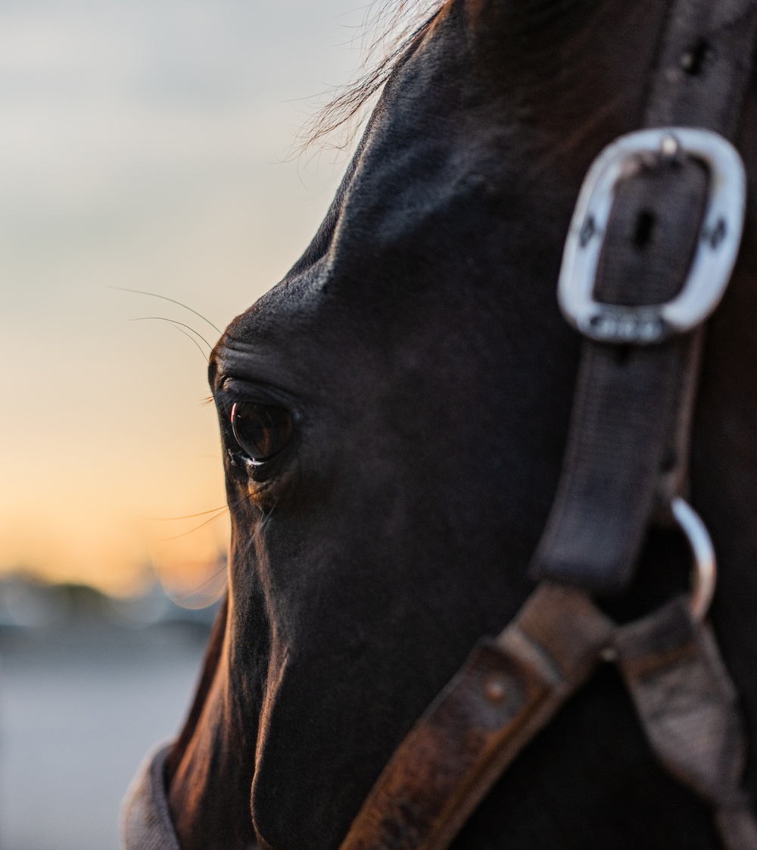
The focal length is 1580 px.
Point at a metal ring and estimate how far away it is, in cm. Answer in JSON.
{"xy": [699, 555], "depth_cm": 42.4}
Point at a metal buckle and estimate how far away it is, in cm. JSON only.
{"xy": [705, 254], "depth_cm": 42.5}
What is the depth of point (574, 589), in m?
0.430
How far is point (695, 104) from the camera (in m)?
0.439
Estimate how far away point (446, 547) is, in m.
0.464
